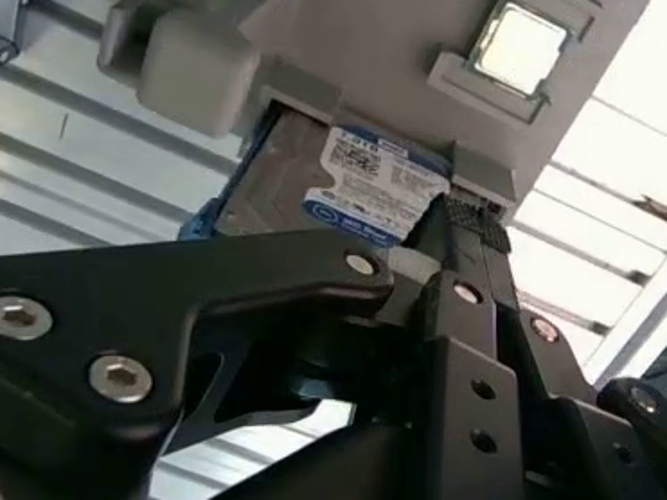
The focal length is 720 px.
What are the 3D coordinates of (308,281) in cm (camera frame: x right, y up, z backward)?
(-0.4, -0.5, -10.7)

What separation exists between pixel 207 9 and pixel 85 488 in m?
0.303

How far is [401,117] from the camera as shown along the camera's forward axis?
352 millimetres

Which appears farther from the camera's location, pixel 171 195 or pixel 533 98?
pixel 171 195

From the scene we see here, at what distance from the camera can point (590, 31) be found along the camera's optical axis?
1.017ft

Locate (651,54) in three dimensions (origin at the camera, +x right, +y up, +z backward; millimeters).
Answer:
(152, 94, -329)

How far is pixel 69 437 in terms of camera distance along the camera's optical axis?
0.234 ft

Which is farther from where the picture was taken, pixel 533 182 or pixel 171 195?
pixel 171 195

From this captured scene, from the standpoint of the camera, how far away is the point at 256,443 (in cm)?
49.0

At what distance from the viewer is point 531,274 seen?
39.6 centimetres

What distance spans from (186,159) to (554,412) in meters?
0.316

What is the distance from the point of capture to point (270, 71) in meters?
0.342

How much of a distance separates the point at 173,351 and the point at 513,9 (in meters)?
0.272

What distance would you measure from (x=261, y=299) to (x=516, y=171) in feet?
0.927

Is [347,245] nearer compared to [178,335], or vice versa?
[178,335]

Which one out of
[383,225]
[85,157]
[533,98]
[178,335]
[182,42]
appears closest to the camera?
[178,335]

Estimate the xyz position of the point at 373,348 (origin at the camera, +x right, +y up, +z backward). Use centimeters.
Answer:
(0.6, -1.6, -11.3)

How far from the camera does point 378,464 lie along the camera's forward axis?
0.279ft

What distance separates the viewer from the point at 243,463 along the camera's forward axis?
500 mm

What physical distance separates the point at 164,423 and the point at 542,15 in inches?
11.27

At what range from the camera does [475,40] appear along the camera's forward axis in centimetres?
32.7

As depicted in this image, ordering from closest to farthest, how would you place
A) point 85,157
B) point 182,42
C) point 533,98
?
point 182,42
point 533,98
point 85,157

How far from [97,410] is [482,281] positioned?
8.4cm
